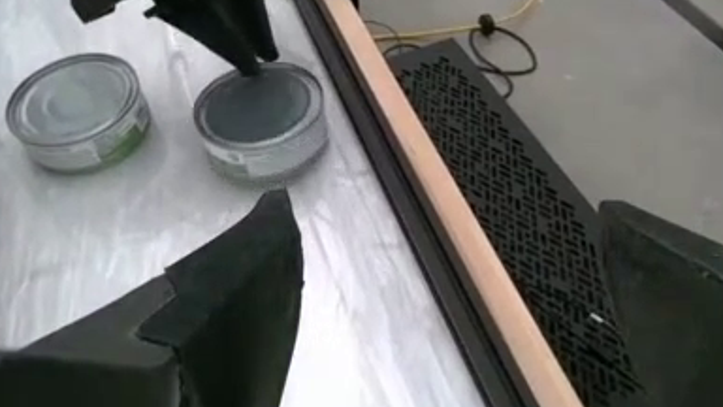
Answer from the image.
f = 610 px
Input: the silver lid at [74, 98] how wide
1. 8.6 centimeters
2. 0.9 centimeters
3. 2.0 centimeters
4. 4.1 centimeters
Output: 1. 8.6 centimeters
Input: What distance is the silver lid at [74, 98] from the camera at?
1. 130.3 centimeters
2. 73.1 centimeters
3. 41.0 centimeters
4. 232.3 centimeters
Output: 3. 41.0 centimeters
